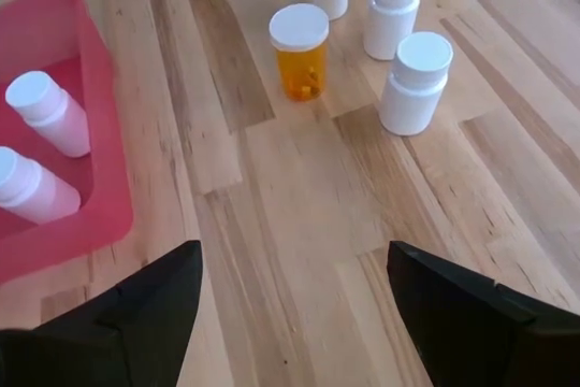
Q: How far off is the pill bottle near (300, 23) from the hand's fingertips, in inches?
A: About 8.3 inches.
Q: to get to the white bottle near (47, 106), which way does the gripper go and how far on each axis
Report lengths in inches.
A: Left 7.2 inches; up 1.0 inches; forward 7.0 inches.
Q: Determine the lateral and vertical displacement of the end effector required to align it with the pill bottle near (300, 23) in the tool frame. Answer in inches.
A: Right 0.5 inches; up 3.3 inches.
